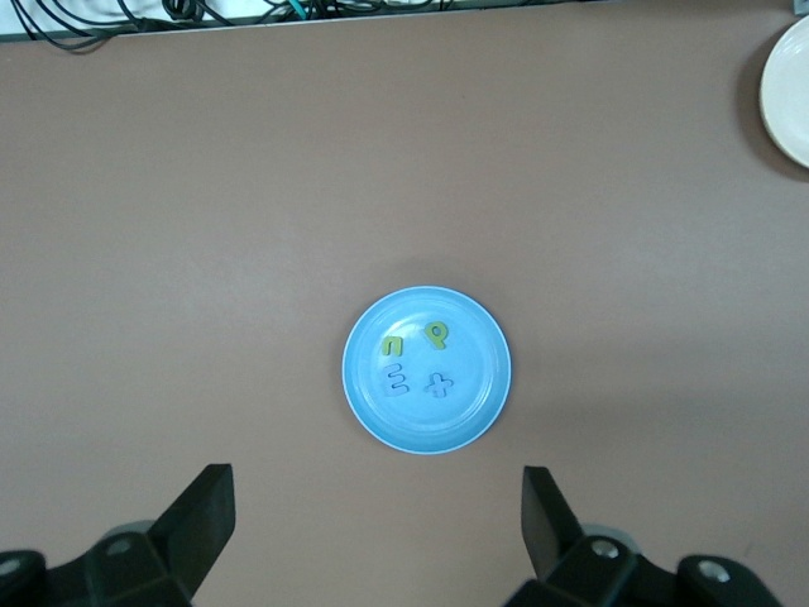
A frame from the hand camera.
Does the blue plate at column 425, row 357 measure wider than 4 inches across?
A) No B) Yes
B)
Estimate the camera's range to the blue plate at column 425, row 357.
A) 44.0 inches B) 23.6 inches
B)
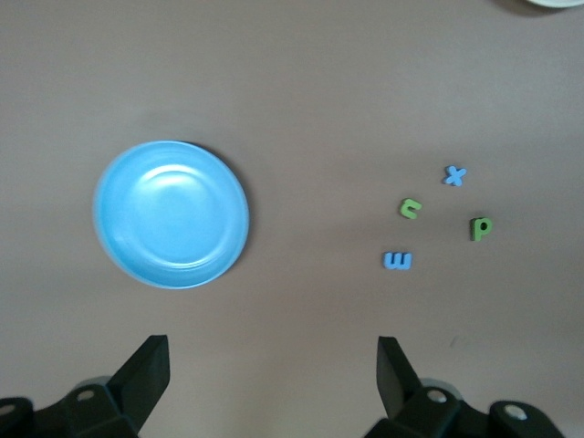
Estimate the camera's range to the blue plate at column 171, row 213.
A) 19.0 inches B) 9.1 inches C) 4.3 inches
A)
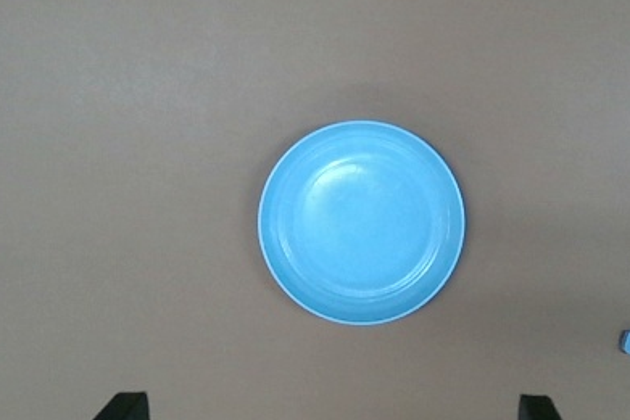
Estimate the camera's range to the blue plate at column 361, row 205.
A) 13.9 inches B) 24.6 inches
B)
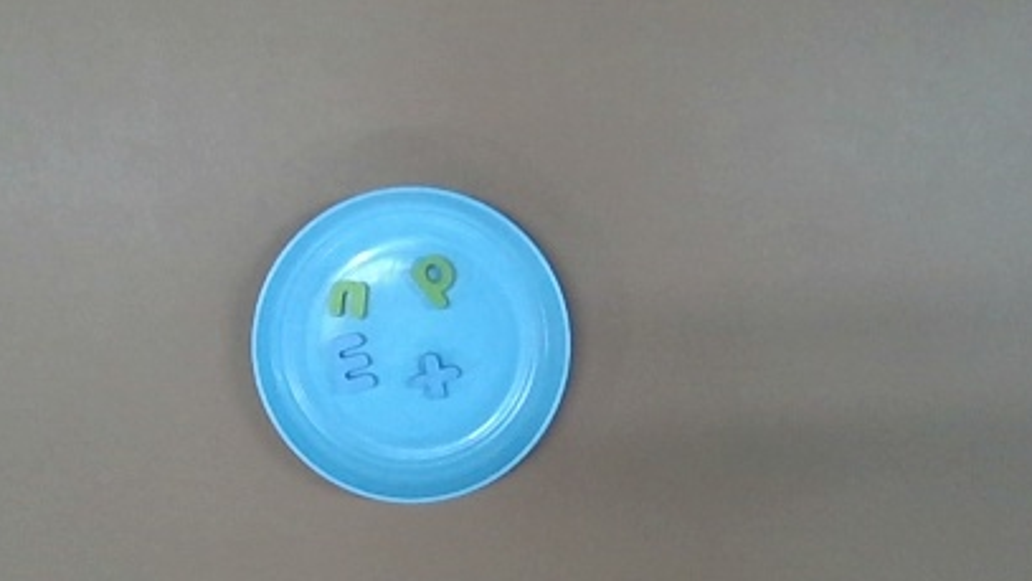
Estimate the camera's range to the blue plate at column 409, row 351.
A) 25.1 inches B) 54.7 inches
A)
